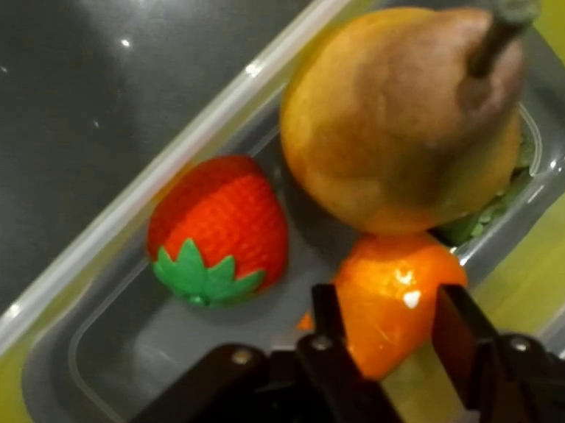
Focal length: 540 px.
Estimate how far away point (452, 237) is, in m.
0.21
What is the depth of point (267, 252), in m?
0.17
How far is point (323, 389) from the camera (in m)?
0.10
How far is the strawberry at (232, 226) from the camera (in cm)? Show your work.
Real size ≈ 4.2 cm
Edge pixels: (153, 266), (278, 203)
Size in the image = √((278 - 153)² + (266 - 203)²) = 140 px
Depth = focal length · real size / size in the image = 540 · 4.2 / 140 = 16.2 cm
